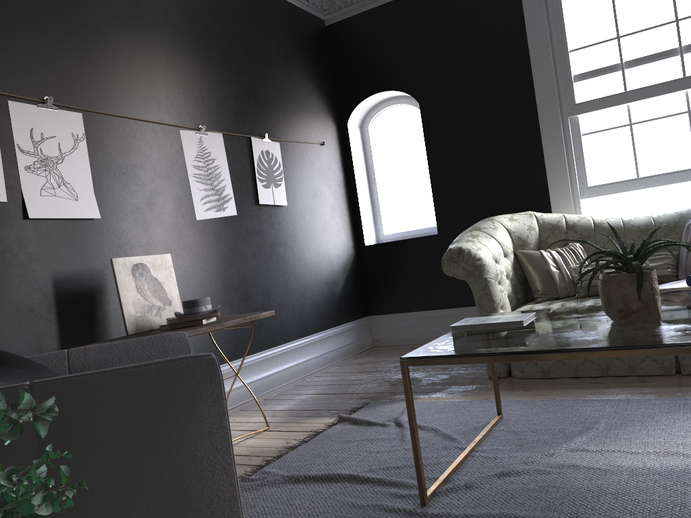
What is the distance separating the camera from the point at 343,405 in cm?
397

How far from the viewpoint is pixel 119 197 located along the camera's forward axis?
3783 mm

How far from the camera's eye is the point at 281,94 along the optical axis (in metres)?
5.50

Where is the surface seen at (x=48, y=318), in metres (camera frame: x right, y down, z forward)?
(-1.63, 0.26, 3.27)

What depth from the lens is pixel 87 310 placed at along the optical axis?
3.49 meters

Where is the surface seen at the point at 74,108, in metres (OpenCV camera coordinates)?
(-1.62, -0.97, 3.57)

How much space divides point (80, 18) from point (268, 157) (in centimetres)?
188

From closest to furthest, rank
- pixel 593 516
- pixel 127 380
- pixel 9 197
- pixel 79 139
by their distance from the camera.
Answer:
1. pixel 127 380
2. pixel 593 516
3. pixel 9 197
4. pixel 79 139

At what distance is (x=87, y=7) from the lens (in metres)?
3.74

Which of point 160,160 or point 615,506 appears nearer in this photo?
point 615,506

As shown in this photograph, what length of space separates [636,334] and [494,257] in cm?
233

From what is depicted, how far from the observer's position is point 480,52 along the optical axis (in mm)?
5608

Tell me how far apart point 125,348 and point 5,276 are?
5.32 ft

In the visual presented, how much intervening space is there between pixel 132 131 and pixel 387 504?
2917 millimetres

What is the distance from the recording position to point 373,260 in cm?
635

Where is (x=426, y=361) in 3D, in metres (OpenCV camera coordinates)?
(0.29, 0.33, 2.17)

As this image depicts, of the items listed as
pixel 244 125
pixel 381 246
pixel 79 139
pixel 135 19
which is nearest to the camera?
pixel 79 139

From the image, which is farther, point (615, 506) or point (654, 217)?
point (654, 217)

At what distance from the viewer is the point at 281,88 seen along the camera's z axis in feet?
18.1

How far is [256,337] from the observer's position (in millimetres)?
4785

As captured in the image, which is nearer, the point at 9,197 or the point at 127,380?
the point at 127,380

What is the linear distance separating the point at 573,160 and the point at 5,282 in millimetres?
4402

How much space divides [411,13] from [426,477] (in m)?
4.83
